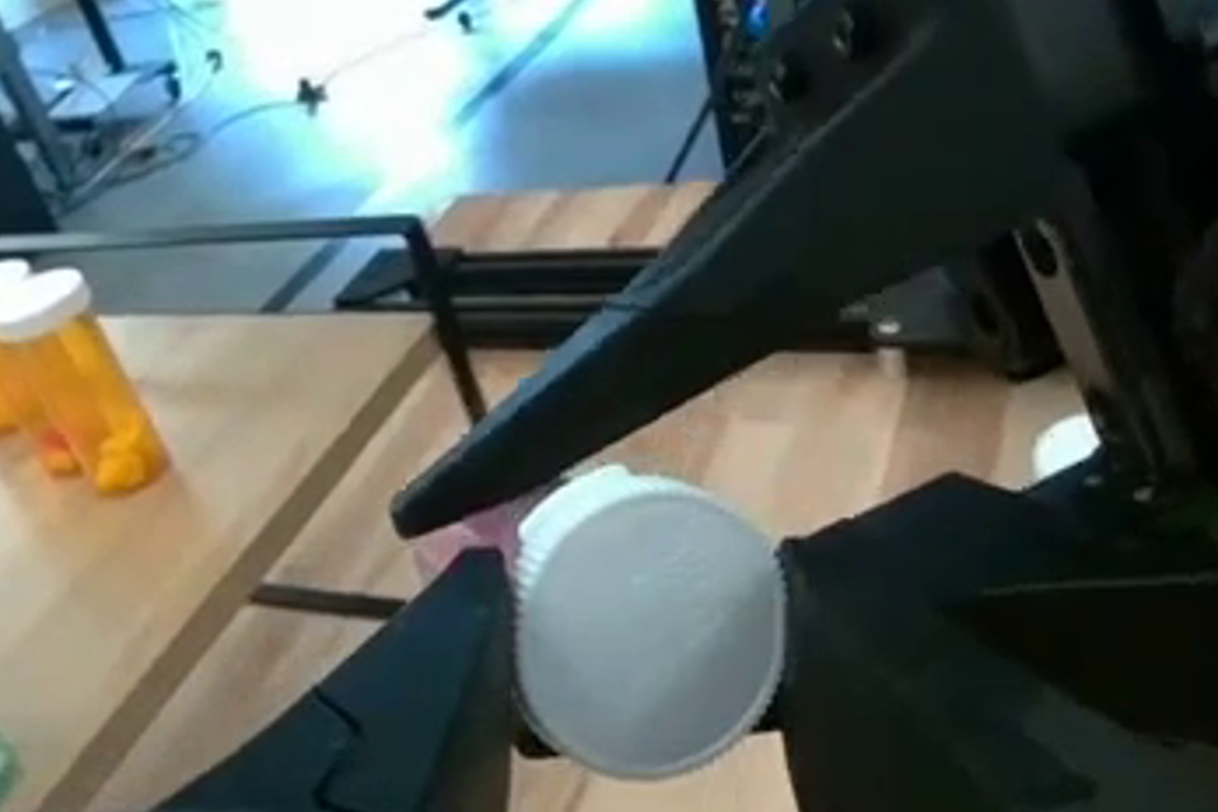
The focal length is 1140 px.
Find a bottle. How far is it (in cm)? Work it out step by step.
Pixel: (40, 320)
Edge pixels: (25, 280), (128, 486)
Span in the image = √((128 - 25)² + (486 - 280)²) = 230 px
Real span ≈ 6.3 cm
Distance = focal length × real span / span in the image = 1140 × 6.3 / 230 = 31.2 cm
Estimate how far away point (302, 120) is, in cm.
359.8
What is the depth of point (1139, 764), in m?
0.064
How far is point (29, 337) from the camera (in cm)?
29.2
